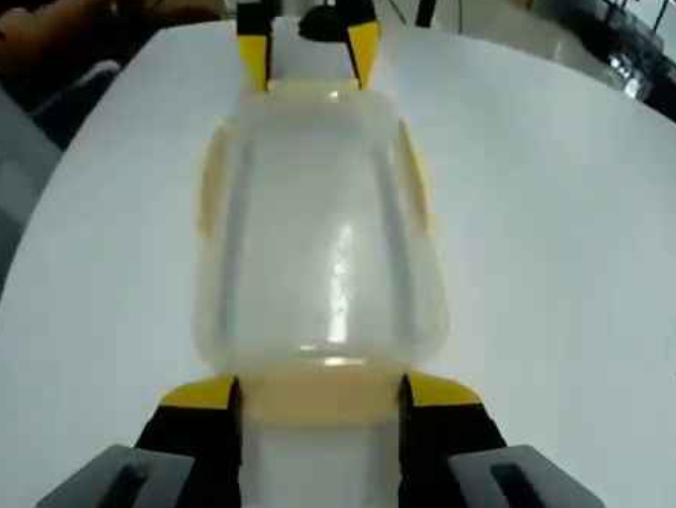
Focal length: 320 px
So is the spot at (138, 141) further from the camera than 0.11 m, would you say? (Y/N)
Y
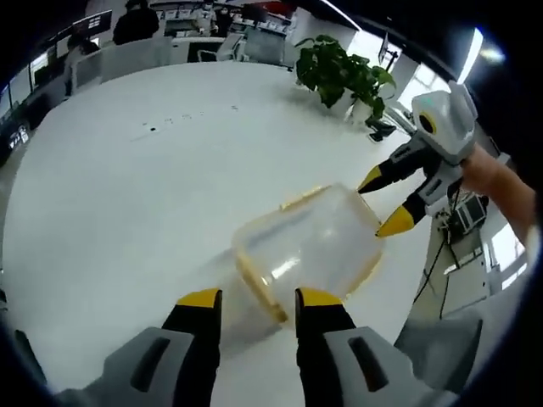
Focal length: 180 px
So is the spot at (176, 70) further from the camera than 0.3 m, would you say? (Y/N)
Y
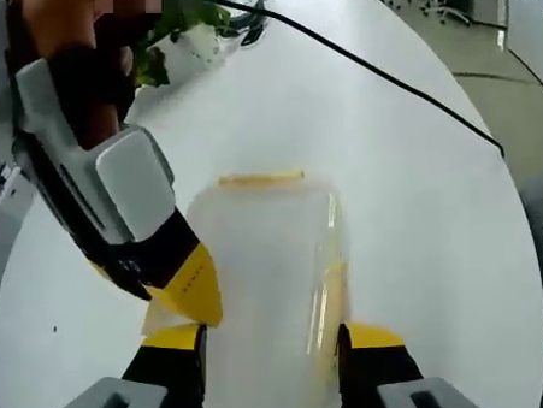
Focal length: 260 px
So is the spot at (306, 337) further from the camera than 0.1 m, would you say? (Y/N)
Y
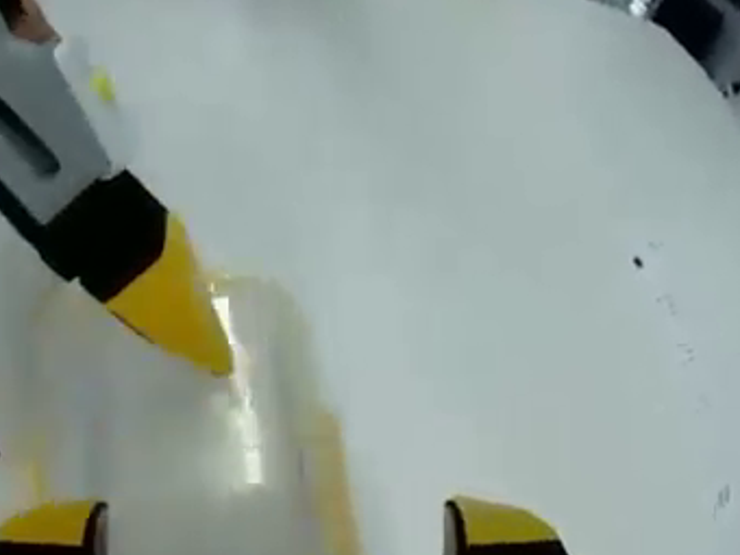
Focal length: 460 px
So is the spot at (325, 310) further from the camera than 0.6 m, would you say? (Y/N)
N
